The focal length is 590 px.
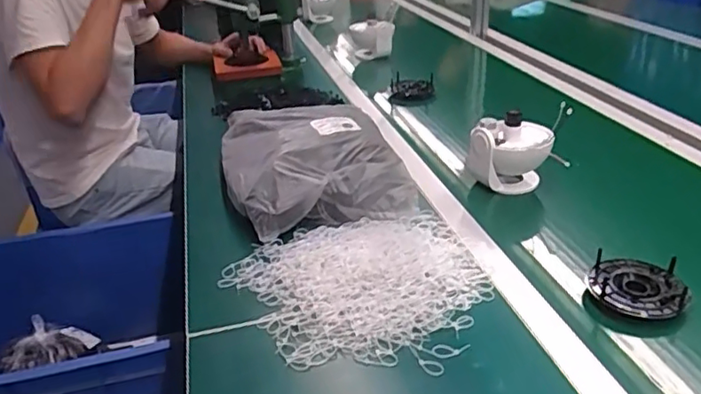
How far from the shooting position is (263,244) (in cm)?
75.8

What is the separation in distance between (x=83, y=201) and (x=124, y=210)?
86 mm

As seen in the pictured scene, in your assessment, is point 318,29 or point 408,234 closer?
point 408,234

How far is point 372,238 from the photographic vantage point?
2.423 ft

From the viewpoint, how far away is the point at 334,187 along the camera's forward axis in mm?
805

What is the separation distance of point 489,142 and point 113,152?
2.910 feet

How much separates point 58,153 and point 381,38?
0.811 meters

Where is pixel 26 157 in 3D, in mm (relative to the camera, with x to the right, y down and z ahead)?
(-712, -87, 1294)

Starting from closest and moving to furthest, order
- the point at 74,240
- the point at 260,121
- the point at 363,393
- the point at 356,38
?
the point at 363,393 < the point at 260,121 < the point at 74,240 < the point at 356,38

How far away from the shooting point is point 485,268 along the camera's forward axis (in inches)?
27.73

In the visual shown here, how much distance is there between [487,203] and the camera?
2.866 feet

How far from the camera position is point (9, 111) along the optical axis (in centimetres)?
117.5

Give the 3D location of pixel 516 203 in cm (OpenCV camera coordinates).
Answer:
(24.9, 1.0, 88.2)

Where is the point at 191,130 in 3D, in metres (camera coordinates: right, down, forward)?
(-0.330, -0.137, 1.222)

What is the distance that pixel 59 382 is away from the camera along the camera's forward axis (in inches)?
33.02

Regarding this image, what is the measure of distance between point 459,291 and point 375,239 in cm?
12.9

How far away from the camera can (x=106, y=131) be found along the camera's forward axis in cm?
128.1

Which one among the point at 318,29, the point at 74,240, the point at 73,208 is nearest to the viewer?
the point at 74,240

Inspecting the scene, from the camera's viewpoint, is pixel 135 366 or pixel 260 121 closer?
pixel 135 366

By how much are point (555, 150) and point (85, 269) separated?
3.125ft

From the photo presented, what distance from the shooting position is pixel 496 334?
1.977ft

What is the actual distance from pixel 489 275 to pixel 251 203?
32.0 centimetres

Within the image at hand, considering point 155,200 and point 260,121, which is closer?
point 260,121
